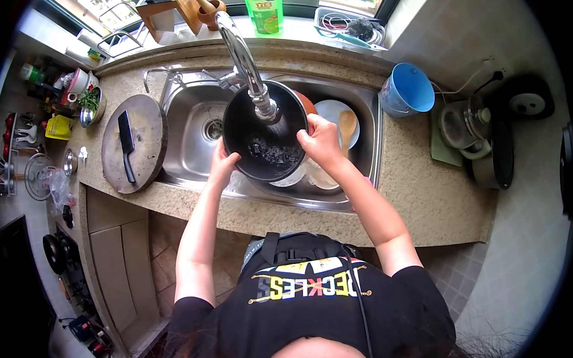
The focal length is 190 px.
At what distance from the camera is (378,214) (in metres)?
0.323

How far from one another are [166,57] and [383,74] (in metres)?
0.808

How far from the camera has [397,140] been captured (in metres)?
0.556

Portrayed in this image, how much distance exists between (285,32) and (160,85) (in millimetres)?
503

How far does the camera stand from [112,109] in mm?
564

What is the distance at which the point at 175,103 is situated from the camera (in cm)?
70.0

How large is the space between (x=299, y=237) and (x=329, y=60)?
0.537 m

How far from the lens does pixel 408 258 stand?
0.864 feet

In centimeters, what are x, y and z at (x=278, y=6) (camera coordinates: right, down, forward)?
(-1.6, -44.3, 34.8)

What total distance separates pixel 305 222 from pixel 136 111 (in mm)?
712

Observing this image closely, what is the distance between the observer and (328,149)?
34.3cm

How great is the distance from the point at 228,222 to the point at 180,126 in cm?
47.9

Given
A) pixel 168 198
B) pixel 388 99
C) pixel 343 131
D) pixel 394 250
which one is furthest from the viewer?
pixel 343 131

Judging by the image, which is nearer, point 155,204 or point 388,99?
point 388,99

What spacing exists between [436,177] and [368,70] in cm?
45.8

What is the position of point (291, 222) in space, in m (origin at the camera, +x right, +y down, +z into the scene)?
(0.016, 0.129, 0.560)

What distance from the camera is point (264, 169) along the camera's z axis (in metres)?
0.524

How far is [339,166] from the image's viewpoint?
0.346 metres

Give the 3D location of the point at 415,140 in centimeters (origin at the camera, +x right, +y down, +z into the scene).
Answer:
(45.0, -12.8, 55.5)

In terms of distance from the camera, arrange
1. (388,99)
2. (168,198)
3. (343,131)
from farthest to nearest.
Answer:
(343,131) → (168,198) → (388,99)

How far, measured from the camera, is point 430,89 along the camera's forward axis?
414 millimetres

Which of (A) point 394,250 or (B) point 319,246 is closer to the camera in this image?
(A) point 394,250
